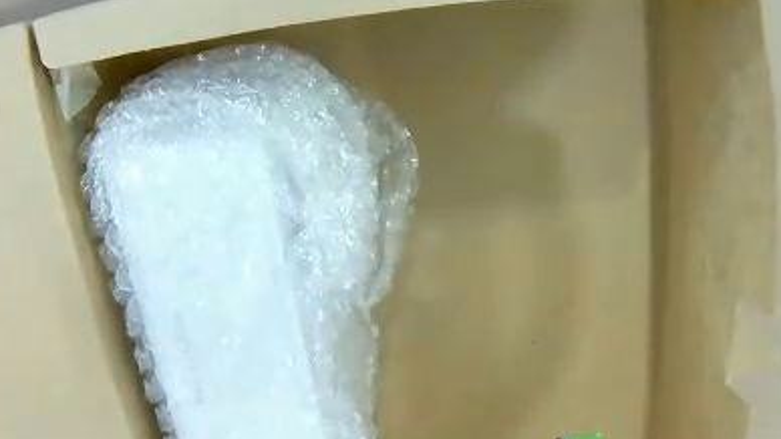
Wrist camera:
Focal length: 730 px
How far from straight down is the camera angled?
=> Approximately 18°.
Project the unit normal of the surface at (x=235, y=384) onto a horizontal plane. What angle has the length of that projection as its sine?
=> Approximately 7°.
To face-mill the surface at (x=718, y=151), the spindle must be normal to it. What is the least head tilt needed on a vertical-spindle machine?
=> Approximately 89°.
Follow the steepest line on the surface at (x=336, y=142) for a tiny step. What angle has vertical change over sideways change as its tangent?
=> Approximately 46°.
